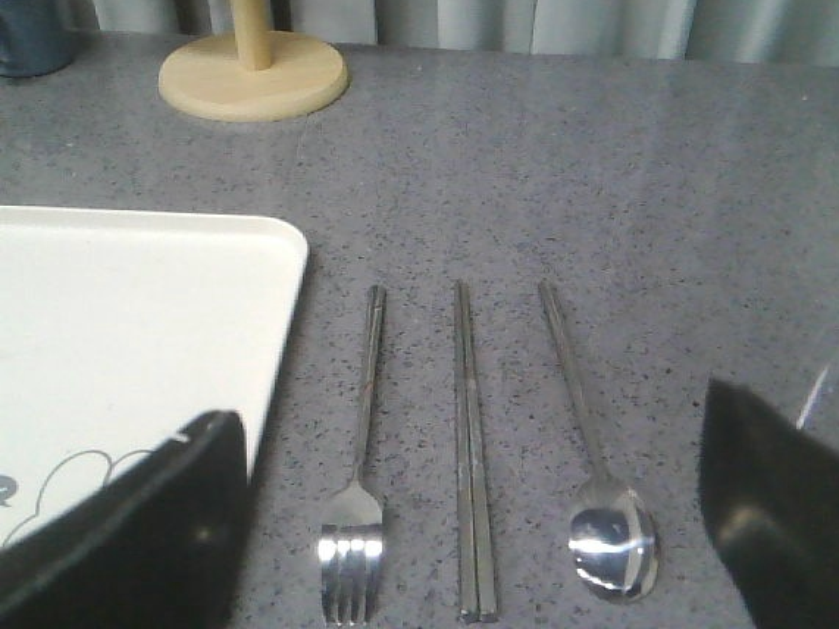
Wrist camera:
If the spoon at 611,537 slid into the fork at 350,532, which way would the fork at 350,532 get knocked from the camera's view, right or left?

left

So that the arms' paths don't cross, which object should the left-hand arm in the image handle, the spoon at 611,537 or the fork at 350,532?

the fork

